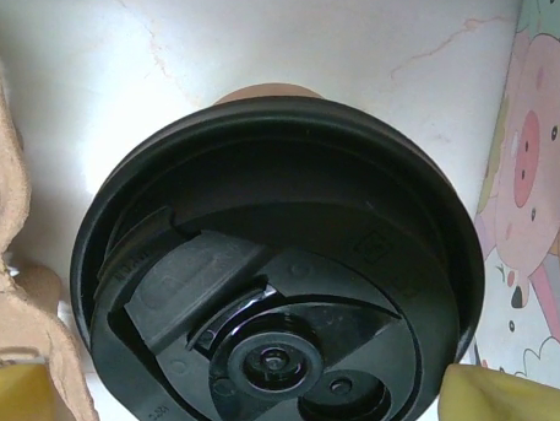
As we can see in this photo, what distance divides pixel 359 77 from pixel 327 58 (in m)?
0.01

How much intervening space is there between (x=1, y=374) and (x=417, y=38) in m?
0.16

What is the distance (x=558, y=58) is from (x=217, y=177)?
0.10 m

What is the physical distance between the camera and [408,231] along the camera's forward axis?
0.08 metres

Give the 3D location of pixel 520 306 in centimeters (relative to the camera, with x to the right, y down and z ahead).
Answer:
(6.8, 2.7, 14.2)

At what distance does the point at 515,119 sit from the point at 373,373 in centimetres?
10.1

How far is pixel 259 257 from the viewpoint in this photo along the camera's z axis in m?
0.08

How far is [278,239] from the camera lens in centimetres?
8.2

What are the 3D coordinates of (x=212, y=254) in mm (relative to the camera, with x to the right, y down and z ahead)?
(-12, 8, 83)

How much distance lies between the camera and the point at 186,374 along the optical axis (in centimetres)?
9.6

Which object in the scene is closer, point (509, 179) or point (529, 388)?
point (529, 388)

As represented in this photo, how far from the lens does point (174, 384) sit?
0.320 feet

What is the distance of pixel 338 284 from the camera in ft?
0.29

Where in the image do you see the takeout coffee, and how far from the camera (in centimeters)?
[273, 303], 8.8 centimeters

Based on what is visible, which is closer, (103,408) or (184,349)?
(184,349)

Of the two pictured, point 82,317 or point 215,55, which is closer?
point 82,317

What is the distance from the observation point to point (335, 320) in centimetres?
8.9

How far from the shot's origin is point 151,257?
81 millimetres
